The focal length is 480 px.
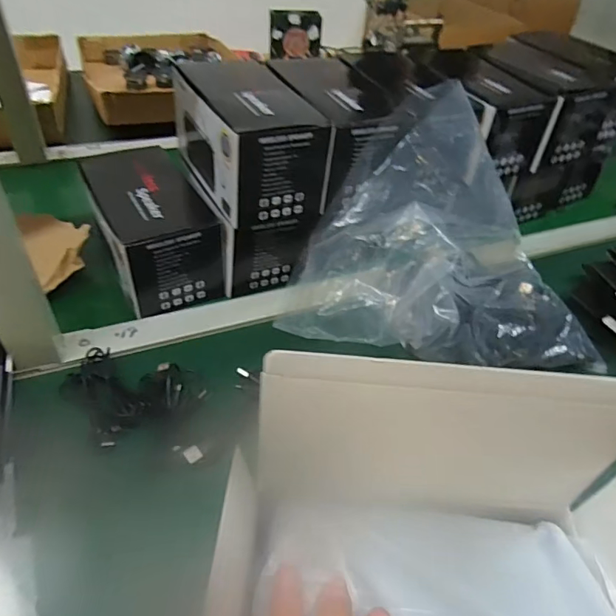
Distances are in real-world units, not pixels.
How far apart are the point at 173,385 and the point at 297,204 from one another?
0.228m

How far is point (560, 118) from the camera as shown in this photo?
628 mm

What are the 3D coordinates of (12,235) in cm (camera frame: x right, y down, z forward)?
(-24.2, -5.9, 39.3)

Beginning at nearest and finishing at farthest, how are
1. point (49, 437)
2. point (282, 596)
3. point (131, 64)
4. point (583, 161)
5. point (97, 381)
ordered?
point (282, 596)
point (49, 437)
point (97, 381)
point (583, 161)
point (131, 64)

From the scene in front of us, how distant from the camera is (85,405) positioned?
16.65 inches

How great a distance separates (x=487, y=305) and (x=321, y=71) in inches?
13.34

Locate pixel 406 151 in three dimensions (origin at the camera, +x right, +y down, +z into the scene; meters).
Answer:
(0.085, -0.136, 0.415)

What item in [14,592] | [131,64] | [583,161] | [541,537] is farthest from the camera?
[131,64]

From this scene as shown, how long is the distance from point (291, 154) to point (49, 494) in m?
0.358

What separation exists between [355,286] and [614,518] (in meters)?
0.266

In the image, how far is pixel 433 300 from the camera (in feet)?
1.424

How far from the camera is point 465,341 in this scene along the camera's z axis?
455 millimetres

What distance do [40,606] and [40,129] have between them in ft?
2.325

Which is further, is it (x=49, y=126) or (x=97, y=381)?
(x=49, y=126)

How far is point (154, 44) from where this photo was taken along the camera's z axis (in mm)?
1181

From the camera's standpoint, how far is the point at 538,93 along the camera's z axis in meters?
0.613

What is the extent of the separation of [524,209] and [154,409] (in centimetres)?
62.6

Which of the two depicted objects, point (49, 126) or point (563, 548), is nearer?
point (563, 548)

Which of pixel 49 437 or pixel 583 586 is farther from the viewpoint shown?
pixel 49 437

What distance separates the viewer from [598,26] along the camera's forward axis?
1663 millimetres

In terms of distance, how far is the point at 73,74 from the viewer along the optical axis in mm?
1090

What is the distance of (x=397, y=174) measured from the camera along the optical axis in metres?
0.416

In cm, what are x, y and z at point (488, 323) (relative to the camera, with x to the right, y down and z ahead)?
(17.4, 1.5, 46.2)
